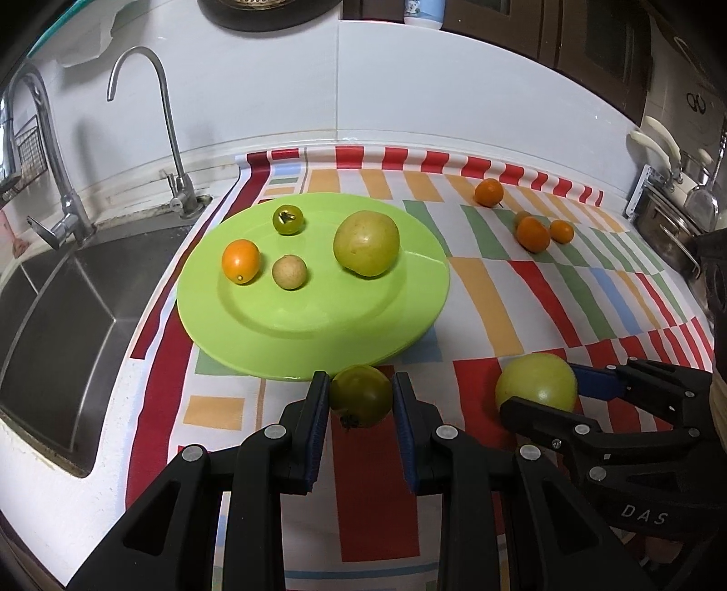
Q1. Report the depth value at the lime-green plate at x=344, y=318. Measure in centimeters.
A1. 19.1 centimeters

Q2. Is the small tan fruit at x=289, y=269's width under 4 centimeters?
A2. yep

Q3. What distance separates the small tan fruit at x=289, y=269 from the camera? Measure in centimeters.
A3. 19.5 centimeters

